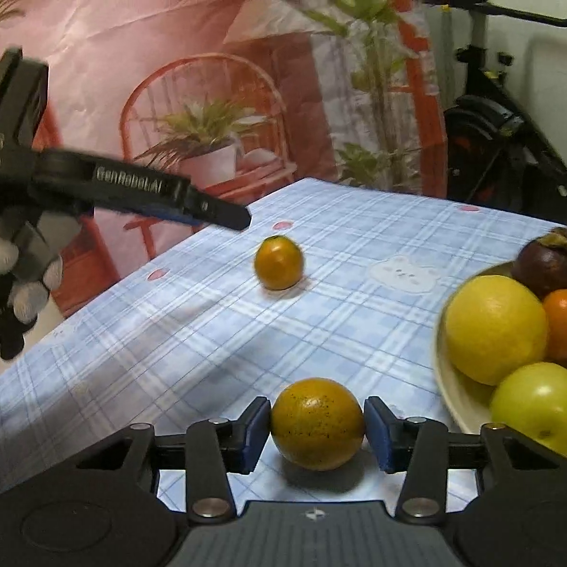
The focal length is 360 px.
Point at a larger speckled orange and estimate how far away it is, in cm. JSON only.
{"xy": [317, 423], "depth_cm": 12.7}
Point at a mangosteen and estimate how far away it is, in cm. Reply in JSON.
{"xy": [553, 269], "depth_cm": 17.4}
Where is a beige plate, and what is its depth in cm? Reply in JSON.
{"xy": [459, 410], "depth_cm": 15.6}
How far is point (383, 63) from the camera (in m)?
0.79
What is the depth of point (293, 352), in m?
0.24
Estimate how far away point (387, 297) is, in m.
0.27
